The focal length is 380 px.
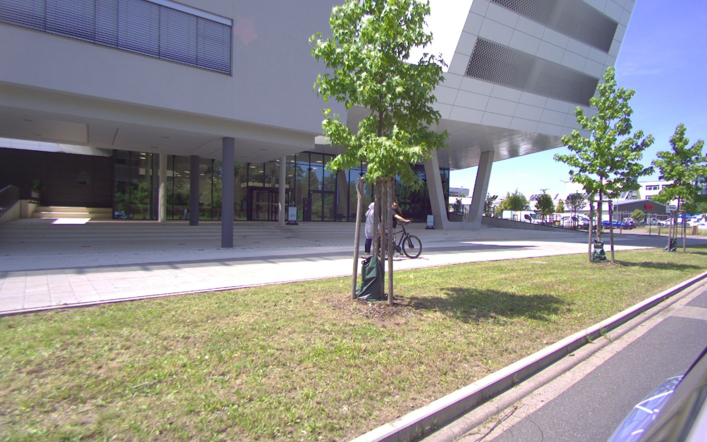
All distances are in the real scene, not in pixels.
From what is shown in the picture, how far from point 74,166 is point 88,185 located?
1566 millimetres

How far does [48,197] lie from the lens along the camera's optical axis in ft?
86.3

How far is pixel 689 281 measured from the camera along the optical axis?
8.82 meters

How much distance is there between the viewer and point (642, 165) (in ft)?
37.0

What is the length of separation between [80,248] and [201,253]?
191 inches

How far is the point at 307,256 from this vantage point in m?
11.5

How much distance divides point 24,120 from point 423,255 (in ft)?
45.7

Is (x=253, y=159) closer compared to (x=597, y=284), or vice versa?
(x=597, y=284)

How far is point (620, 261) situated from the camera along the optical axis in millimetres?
12095

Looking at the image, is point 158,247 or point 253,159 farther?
point 253,159

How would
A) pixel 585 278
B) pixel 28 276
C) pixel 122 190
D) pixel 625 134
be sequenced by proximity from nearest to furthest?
pixel 28 276 → pixel 585 278 → pixel 625 134 → pixel 122 190

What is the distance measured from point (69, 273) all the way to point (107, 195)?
24709mm

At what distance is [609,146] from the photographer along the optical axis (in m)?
11.0

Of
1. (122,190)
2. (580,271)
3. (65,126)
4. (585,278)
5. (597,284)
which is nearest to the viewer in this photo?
(597,284)

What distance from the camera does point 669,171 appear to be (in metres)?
16.8

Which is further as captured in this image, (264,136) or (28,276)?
(264,136)

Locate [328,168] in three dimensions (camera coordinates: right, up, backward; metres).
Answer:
(-0.39, 0.78, -5.87)

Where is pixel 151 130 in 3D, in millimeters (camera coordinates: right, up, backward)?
(-7440, 3198, -13752)

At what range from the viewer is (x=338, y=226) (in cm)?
2457

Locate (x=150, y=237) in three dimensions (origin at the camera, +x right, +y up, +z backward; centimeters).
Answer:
(-921, -71, -1695)

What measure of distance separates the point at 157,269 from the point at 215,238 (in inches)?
396

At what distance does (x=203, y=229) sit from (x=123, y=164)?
16.1 metres

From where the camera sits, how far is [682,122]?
55.4ft
